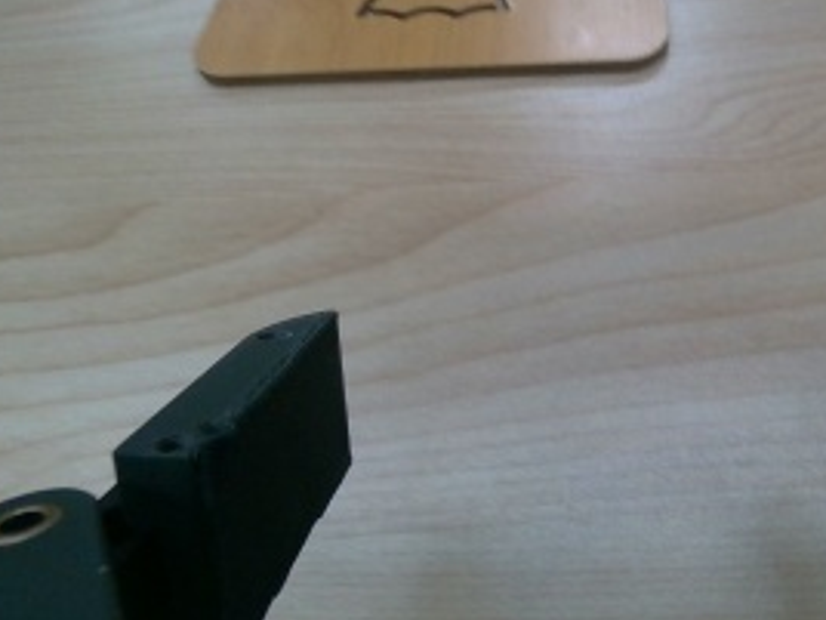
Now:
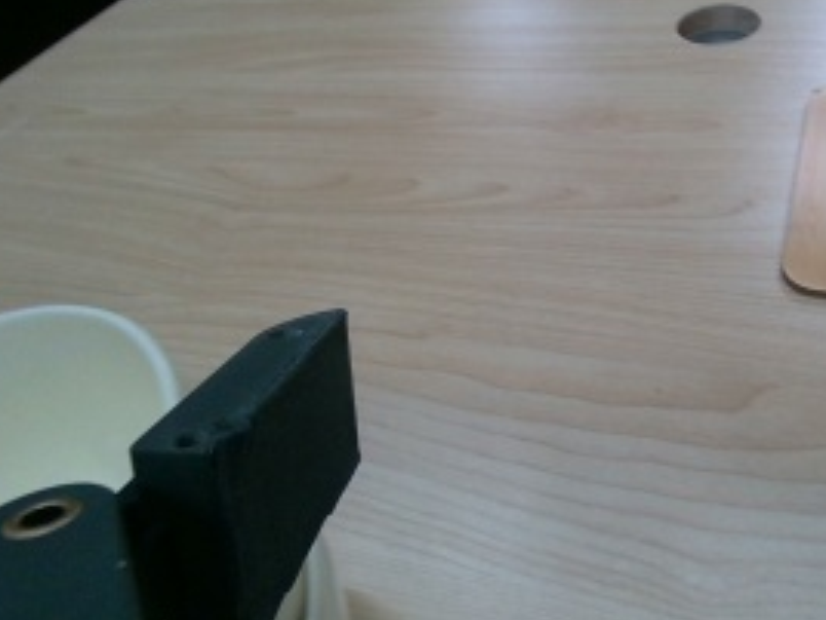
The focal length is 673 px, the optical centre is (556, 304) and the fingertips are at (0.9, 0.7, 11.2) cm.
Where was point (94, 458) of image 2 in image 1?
out of view
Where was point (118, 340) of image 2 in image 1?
out of view
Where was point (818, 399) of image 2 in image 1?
[205, 208]
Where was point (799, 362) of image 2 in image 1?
[193, 168]
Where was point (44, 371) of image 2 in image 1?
out of view
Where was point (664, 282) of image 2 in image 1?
[42, 100]
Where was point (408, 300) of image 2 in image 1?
out of view
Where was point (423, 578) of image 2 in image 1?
out of view
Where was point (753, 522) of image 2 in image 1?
[77, 384]
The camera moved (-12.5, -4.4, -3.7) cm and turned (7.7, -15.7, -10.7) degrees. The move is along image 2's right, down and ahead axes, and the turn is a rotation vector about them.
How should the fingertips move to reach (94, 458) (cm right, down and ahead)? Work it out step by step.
Same point in image 1: out of view, so can't triangulate
Estimated depth ≈ 16.2 cm
Right of the camera ≈ -11.3 cm
Down from the camera ≈ 3.7 cm
Offset = (right, down, depth) − fingertips = (-11.3, 3.7, 16.2) − (0.9, 0.7, 11.2) = (-12.2, 3.0, 5.0) cm
Between the fingers? no
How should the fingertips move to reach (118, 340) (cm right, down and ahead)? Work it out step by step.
Same point in image 1: out of view, so can't triangulate
Estimated depth ≈ 13.8 cm
Right of the camera = (x − centre x) × depth / focal length = (118 − 556) × 13.8 / 673 = -9.0 cm
Down from the camera = (y − centre y) × depth / focal length = (340 − 304) × 13.8 / 673 = 0.7 cm
Offset = (right, down, depth) − fingertips = (-9.0, 0.7, 13.8) − (0.9, 0.7, 11.2) = (-9.9, 0.0, 2.6) cm
Between the fingers? no
